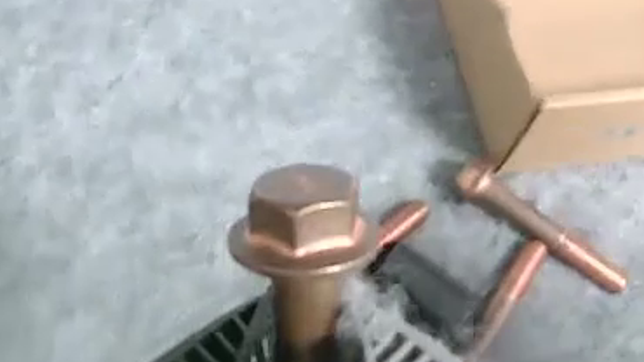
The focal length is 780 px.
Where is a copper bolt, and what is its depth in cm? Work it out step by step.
Location: (479, 185)
Edge pixels: (462, 169), (617, 292)
Span in the image = √((617 − 462)² + (292 − 169)²) = 198 px
Physical span ≈ 7.2 cm
Distance = focal length × physical span ÷ span in the image = 780 × 7.2 ÷ 198 = 28.4 cm
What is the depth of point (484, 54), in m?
0.305
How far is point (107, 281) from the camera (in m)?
0.271
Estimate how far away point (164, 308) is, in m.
0.268
